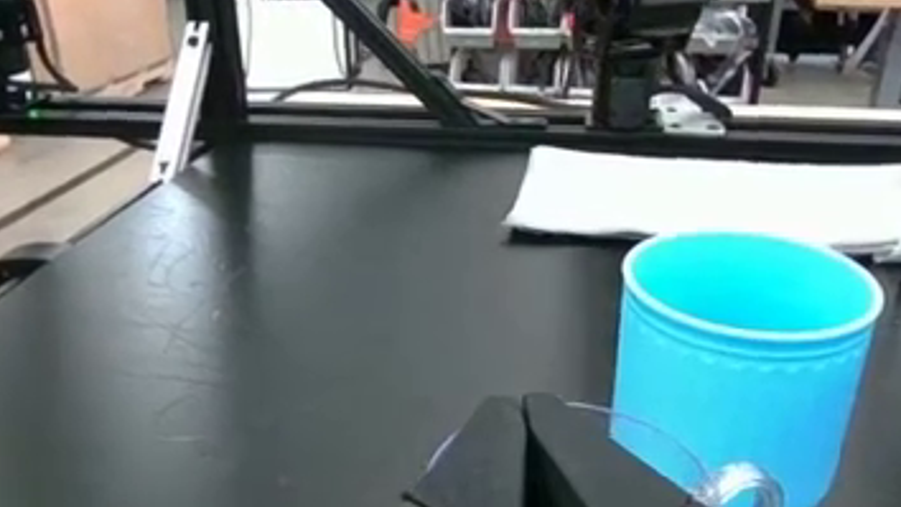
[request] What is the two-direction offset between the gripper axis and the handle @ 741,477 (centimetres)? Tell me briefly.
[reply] Just 7.2 centimeters right and 7.0 centimeters down.
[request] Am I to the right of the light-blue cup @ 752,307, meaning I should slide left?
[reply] No.
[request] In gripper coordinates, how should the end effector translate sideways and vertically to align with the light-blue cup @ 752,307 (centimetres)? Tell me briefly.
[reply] Move the gripper 11.5 centimeters right and 6.7 centimeters down.
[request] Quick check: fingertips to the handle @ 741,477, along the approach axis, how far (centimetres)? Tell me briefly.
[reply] 9.2 centimeters along the approach axis.
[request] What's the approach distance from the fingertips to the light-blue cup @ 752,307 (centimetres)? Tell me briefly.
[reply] Still 20.7 centimeters.
